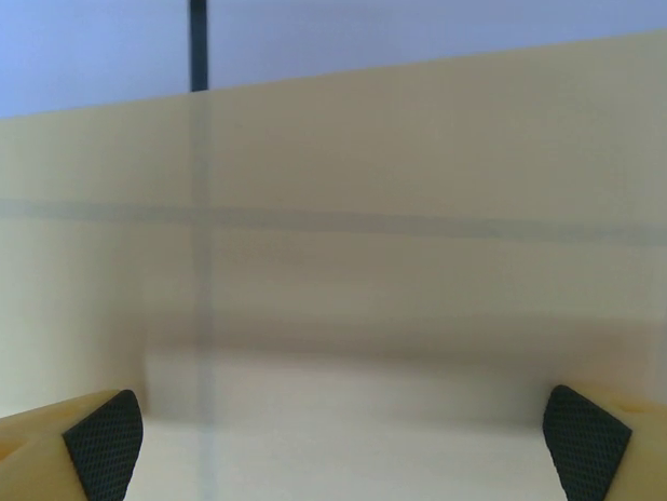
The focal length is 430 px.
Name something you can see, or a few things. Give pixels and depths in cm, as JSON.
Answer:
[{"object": "sheet", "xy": [398, 259], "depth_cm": 9.1}]

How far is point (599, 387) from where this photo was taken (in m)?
0.09

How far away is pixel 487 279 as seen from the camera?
90mm

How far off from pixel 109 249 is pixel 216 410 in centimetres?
4.4

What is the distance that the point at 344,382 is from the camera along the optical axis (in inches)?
3.79

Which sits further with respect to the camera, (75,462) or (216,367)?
(216,367)

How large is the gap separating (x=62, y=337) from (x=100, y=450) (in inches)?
1.30

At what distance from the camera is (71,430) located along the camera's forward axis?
0.07 metres

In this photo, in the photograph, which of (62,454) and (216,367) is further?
(216,367)

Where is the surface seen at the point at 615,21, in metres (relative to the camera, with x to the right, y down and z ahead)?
(0.053, -0.043, 0.080)

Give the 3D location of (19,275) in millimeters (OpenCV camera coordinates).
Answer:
(-72, 6, 97)

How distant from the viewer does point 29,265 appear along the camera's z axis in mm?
97

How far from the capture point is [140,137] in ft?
0.29

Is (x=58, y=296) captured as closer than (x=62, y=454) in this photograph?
No

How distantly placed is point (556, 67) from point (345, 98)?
0.04 meters

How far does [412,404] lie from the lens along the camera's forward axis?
0.315 feet

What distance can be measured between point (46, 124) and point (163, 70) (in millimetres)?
29

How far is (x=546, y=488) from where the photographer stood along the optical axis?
97mm
